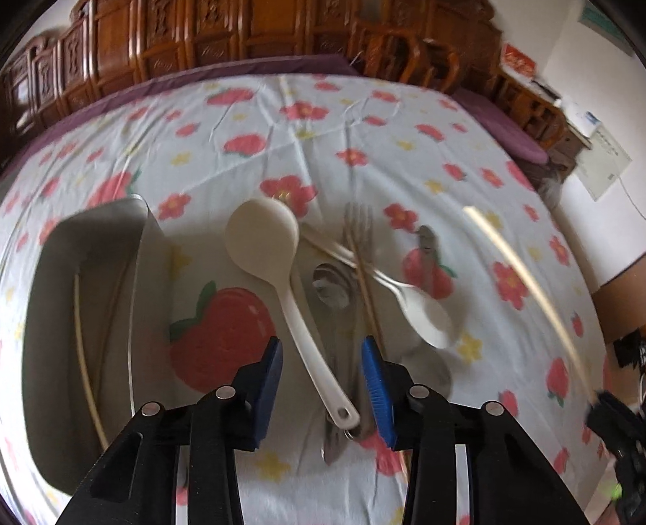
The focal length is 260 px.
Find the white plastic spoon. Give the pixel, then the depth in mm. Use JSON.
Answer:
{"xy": [277, 271], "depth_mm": 184}

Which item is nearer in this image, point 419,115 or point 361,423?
point 361,423

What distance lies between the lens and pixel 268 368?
0.303 ft

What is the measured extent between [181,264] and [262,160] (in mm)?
139

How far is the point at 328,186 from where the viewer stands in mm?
243

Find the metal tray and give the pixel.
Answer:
(95, 296)

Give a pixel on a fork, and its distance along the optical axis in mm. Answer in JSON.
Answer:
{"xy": [359, 229], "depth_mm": 221}

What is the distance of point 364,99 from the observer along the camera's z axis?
37.4 centimetres

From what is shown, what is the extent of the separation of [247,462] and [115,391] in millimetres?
110

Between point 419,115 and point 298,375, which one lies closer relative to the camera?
point 298,375

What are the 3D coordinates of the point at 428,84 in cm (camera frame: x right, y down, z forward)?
(33.0, -57.0, 62.1)

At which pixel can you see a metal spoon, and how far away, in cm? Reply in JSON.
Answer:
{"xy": [424, 313], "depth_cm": 16.8}

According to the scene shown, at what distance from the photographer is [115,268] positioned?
172 millimetres

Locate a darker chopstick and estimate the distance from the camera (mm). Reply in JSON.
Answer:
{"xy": [367, 287], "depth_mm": 190}

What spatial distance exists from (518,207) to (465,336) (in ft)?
0.798

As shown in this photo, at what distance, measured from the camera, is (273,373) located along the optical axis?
0.317ft

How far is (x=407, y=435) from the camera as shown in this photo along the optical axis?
6.2 centimetres

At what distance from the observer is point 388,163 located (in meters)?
0.278

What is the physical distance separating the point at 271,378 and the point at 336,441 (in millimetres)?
84

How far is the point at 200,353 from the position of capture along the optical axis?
0.153 metres

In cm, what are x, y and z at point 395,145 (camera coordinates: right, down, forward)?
(9.4, -15.3, 30.2)
